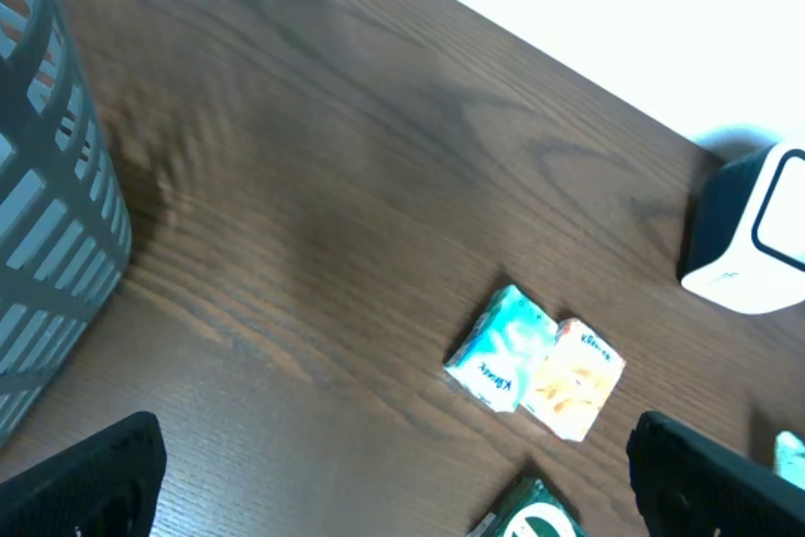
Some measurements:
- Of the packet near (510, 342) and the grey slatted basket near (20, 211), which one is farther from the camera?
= packet
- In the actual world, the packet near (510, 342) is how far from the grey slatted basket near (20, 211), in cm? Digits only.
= 27.8
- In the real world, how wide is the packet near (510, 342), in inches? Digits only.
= 1.9
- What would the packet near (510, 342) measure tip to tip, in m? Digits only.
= 0.076
